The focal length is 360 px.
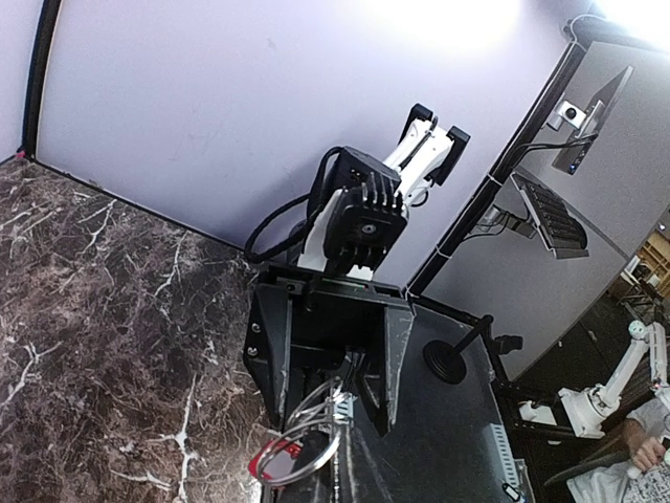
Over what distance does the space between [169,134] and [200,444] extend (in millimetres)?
576

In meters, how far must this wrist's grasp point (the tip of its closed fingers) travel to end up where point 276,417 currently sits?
0.085

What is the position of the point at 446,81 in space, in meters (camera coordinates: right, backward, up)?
(0.222, -0.590, 0.318)

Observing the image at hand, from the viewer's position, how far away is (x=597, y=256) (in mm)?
1011

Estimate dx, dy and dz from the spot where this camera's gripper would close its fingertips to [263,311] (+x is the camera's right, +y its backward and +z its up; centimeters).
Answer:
(-3.8, -10.7, 2.1)

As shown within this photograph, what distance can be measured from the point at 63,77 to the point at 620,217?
163.3 centimetres

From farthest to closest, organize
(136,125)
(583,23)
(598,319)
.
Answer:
1. (598,319)
2. (136,125)
3. (583,23)

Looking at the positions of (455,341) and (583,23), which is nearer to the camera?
(583,23)

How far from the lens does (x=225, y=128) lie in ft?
2.141

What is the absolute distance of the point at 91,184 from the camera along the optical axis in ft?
2.141

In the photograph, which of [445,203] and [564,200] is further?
[564,200]

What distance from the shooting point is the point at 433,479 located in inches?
18.61

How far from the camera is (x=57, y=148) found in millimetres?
662

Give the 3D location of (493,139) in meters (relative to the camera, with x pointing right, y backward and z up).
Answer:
(0.336, -0.645, 0.227)

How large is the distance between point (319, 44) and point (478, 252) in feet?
2.288

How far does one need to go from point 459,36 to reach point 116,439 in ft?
2.644

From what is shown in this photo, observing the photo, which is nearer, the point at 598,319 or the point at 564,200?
the point at 564,200

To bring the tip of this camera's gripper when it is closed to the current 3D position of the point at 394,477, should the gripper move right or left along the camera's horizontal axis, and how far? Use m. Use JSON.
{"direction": "right", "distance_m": 0.097}

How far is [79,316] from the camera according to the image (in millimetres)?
423

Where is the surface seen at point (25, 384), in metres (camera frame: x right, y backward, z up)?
(-0.366, -0.309, -0.159)

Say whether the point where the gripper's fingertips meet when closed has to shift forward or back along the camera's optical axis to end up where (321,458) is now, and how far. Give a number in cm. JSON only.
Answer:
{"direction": "back", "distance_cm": 1.9}

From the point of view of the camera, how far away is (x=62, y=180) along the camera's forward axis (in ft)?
1.993

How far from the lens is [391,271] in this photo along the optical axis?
2.729ft

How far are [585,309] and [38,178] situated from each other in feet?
5.757

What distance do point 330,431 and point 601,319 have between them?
5.598 m

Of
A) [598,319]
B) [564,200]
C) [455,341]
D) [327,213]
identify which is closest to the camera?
[327,213]

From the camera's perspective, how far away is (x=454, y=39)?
1.785 ft
